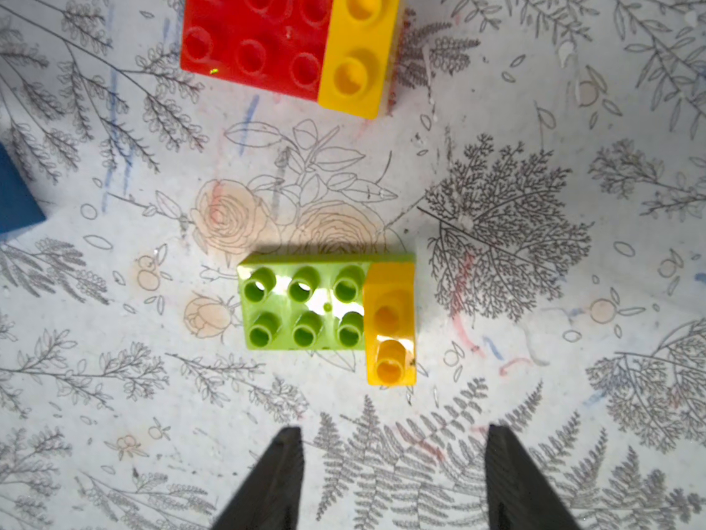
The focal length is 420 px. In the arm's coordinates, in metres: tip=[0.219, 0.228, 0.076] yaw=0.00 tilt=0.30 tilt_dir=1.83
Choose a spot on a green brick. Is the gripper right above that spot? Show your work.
Green brick: pixel (303, 309)
Spot straight below the gripper: (404, 366)
Gap right in the picture ≈ -0.038 m
Gap up in the picture ≈ 0.007 m
Picture right, in the arm's axes = (cos(yaw), sin(yaw)) = (cos(0.00), sin(0.00)) = (1.000, 0.000)
Picture up, in the arm's axes = (-sin(yaw), cos(yaw)) = (0.000, 1.000)
Move = gap right × picture right + gap up × picture up = -0.038 × (1.000, 0.000) + 0.007 × (0.000, 1.000) = (-0.038, 0.007) m
Target = tip + move = (0.219, 0.228) + (-0.038, 0.007) = (0.181, 0.235) m
Distance to move = √((-0.038)² + 0.007²) = 0.039 m
Lined up (within 0.02 m)? 0.039 ≥ 0.02, so no
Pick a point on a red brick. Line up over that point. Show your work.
Red brick: pixel (255, 23)
Spot straight below the gripper: (404, 366)
Gap right in the picture ≈ -0.045 m
Gap up in the picture ≈ 0.095 m
Picture right, in the arm's axes = (cos(yaw), sin(yaw)) = (cos(0.00), sin(0.00)) = (1.000, 0.000)
Picture up, in the arm's axes = (-sin(yaw), cos(yaw)) = (0.000, 1.000)
Move = gap right × picture right + gap up × picture up = -0.045 × (1.000, 0.000) + 0.095 × (0.000, 1.000) = (-0.045, 0.095) m
Target = tip + move = (0.219, 0.228) + (-0.045, 0.095) = (0.174, 0.323) m
Distance to move = √((-0.045)² + 0.095²) = 0.105 m
Lined up to begin with (within 0.02 m)? 0.105 ≥ 0.02, so no
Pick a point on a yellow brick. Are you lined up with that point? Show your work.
Yellow brick: pixel (390, 327)
Spot straight below the gripper: (404, 366)
Gap right in the picture ≈ -0.005 m
Gap up in the picture ≈ 0.011 m
Picture right, in the arm's axes = (cos(yaw), sin(yaw)) = (cos(0.00), sin(0.00)) = (1.000, 0.000)
Picture up, in the arm's axes = (-sin(yaw), cos(yaw)) = (0.000, 1.000)
Move = gap right × picture right + gap up × picture up = -0.005 × (1.000, 0.000) + 0.011 × (0.000, 1.000) = (-0.005, 0.011) m
Target = tip + move = (0.219, 0.228) + (-0.005, 0.011) = (0.214, 0.239) m
Distance to move = √((-0.005)² + 0.011²) = 0.012 m
Lined up (within 0.02 m)? 0.012 < 0.02, so yes
